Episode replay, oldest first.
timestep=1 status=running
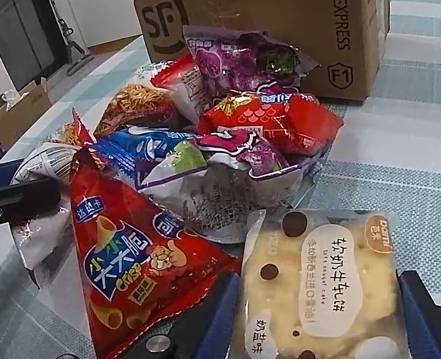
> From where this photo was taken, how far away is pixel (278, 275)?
roughly 4.8 inches
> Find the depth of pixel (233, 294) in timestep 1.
roughly 4.3 inches
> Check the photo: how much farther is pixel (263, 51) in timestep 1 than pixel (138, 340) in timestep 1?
roughly 3.2 inches
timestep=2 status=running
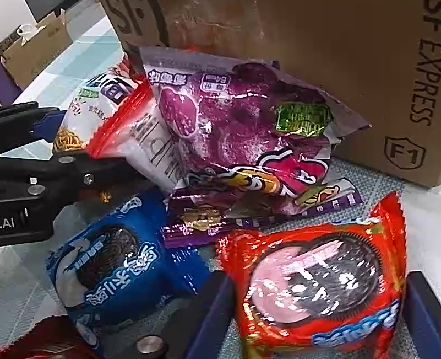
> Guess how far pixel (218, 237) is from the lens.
roughly 6.3 inches
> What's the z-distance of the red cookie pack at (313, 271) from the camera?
roughly 4.1 inches
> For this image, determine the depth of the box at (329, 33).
roughly 4.5 inches
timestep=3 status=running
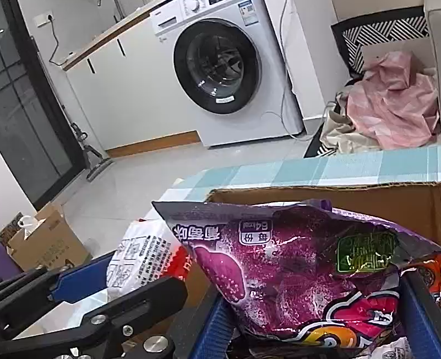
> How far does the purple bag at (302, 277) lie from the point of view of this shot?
roughly 4.1 inches
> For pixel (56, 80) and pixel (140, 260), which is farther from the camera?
pixel (56, 80)
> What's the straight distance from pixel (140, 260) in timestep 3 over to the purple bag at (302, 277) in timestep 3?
roughly 3.9 inches
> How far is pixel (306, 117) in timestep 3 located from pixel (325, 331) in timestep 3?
roughly 69.3 inches
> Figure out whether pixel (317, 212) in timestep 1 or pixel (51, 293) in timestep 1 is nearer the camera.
pixel (317, 212) in timestep 1
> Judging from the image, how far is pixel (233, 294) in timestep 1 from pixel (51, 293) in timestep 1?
roughly 6.5 inches
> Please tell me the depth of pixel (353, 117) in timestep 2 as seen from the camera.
roughly 5.2 inches
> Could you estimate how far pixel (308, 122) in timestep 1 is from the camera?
roughly 7.4 inches
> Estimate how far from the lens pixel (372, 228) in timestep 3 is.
roughly 4.0 inches
